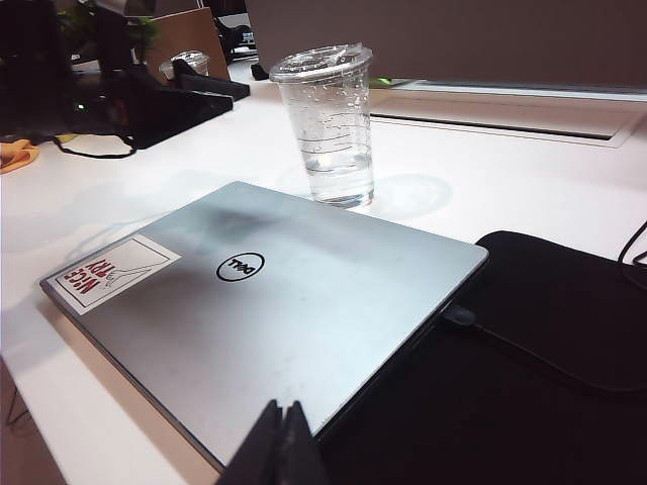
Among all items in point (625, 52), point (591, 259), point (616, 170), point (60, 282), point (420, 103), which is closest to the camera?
point (591, 259)

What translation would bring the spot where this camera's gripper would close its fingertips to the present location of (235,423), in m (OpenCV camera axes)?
(-0.041, 0.060, 0.150)

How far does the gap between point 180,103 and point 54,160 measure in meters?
0.581

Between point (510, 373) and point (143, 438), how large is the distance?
0.712 feet

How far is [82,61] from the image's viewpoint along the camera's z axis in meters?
0.870

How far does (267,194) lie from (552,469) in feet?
1.179

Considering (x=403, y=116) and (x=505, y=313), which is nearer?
(x=505, y=313)

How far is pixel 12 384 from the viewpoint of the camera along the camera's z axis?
0.340 metres

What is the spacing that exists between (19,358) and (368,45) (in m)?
0.689

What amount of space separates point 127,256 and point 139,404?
171 millimetres

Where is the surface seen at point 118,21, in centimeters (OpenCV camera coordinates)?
(-16.5, -17.2, 36.2)

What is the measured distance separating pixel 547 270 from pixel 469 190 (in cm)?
15.6

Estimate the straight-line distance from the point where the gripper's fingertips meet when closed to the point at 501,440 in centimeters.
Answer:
17.1

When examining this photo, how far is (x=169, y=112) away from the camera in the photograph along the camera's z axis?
0.378 meters

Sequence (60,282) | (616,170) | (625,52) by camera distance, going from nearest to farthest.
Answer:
(60,282), (616,170), (625,52)

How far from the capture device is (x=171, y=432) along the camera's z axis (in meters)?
0.274

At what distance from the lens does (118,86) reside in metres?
0.359

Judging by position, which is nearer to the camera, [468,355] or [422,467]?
[422,467]

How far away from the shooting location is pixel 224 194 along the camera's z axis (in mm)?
511

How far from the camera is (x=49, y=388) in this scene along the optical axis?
32.6cm

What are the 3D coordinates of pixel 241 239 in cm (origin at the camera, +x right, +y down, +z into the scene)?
(-8.0, -0.1, 41.4)

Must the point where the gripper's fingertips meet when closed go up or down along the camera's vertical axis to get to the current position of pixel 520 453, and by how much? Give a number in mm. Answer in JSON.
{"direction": "down", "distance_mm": 64}

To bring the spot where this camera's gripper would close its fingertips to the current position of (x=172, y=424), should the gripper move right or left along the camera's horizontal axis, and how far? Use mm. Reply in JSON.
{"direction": "left", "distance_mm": 82}

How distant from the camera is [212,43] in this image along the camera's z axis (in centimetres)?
109.2

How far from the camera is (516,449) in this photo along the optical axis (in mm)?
221

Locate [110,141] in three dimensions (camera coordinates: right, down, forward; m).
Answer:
(-0.409, -0.185, 0.865)
